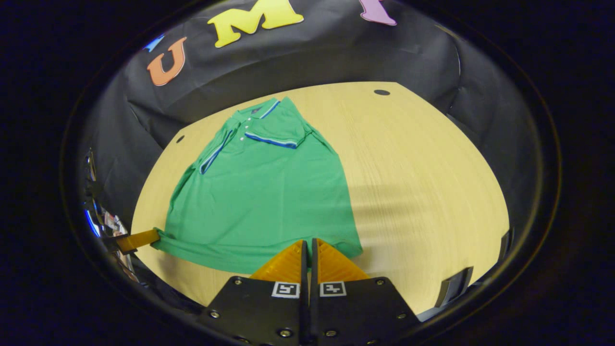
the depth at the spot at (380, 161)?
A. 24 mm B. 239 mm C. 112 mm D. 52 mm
B.
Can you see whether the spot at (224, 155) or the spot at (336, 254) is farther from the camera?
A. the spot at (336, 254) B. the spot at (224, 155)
B.
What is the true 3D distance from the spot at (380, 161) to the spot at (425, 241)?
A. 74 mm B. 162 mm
B.
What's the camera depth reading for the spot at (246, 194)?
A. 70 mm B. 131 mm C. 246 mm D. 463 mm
C.
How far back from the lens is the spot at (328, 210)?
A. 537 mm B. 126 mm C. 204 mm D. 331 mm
C.
